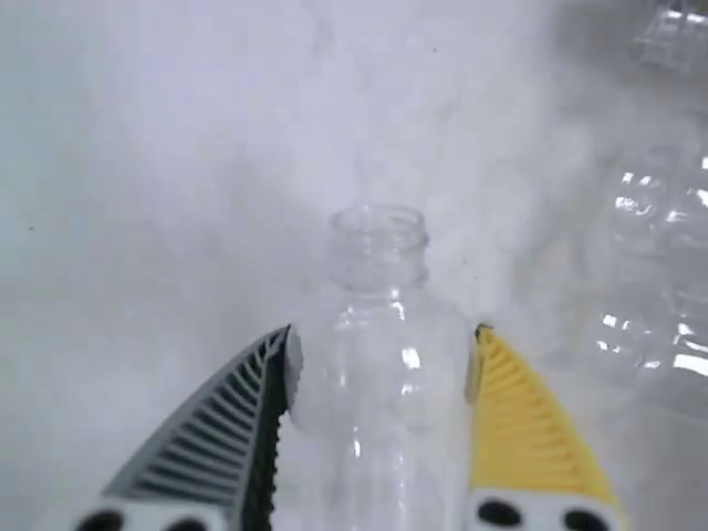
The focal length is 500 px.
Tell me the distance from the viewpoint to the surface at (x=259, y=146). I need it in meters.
roughly 0.175 m
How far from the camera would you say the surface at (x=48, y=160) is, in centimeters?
roughly 18.0 cm
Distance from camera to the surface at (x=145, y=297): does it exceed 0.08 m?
yes
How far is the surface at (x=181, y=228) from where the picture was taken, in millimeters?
roughly 177 mm
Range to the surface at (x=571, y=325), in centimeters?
roughly 16.8 cm
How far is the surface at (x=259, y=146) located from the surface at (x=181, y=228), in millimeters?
roughly 40 mm
